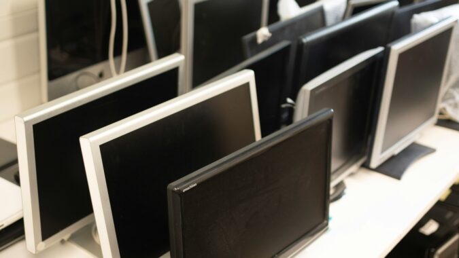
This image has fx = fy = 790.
distance the monitor stand at pixel 403,160 and the computer monitor at pixel 63,149
(in metres) Just the number.
1.12
the monitor stand at pixel 403,160 further from lens than the spot at 25,130
yes
Can you estimate how far the spot at 180,151 is from the spot at 203,0? (in metres) Just the number.
0.77
How far is the computer monitor at pixel 63,149 from where the picture was taken? (in metres) Just the number.
1.74
